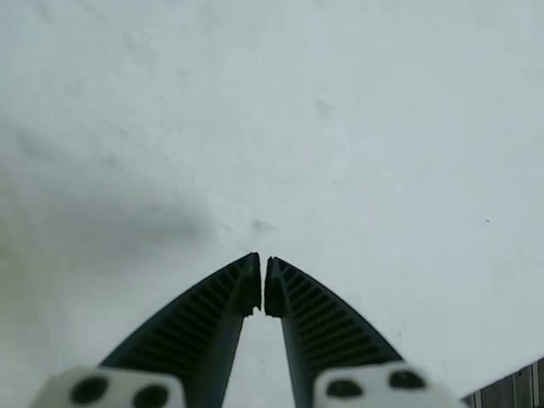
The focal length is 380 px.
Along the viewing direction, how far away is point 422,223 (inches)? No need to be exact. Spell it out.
Eight inches
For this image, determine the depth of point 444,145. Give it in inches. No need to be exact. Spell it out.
Eight inches
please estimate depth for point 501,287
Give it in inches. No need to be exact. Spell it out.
Nine inches
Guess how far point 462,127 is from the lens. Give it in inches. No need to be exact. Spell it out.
Eight inches
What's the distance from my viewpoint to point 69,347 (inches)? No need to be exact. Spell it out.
Six inches
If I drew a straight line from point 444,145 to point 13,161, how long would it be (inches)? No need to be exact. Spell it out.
Seven inches
